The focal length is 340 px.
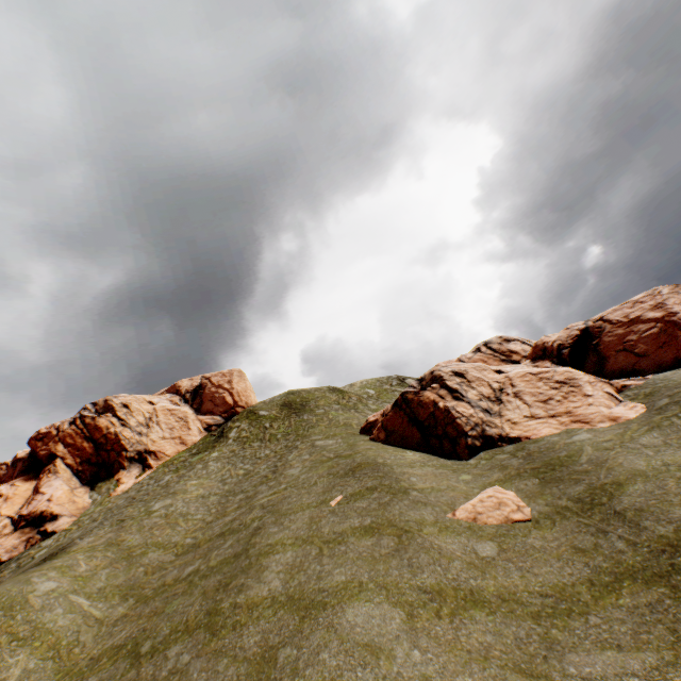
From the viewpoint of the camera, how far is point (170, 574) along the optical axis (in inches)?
640

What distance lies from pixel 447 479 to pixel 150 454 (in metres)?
36.0

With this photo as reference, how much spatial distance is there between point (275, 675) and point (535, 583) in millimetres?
7336

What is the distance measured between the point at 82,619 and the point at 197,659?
818 cm

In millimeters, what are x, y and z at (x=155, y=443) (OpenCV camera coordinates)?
(-22264, 12383, 41062)

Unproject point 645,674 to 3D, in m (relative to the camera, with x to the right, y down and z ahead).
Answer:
(5.97, 6.53, 6.66)

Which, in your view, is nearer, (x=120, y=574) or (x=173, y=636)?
(x=173, y=636)

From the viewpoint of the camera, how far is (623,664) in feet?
22.8

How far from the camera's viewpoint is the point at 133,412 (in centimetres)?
4275

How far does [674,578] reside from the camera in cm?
804

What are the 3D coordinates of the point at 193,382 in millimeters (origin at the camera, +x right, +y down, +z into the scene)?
(-21573, 6153, 49844)

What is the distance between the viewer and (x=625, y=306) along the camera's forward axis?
2444 cm

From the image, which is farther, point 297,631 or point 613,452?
point 613,452

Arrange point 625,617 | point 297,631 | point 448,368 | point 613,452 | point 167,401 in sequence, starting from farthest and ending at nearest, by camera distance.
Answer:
1. point 167,401
2. point 448,368
3. point 613,452
4. point 297,631
5. point 625,617

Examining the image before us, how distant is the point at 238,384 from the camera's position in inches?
1986

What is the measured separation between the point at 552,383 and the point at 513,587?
15.5m

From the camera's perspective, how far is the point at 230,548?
16031mm

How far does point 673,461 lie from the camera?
1181 cm

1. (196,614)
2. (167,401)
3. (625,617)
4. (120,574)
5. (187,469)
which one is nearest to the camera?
(625,617)

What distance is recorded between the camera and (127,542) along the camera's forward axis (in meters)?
20.2

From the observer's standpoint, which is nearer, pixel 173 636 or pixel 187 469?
pixel 173 636

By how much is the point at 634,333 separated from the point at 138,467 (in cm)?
4757

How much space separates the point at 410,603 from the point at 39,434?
47.3 metres
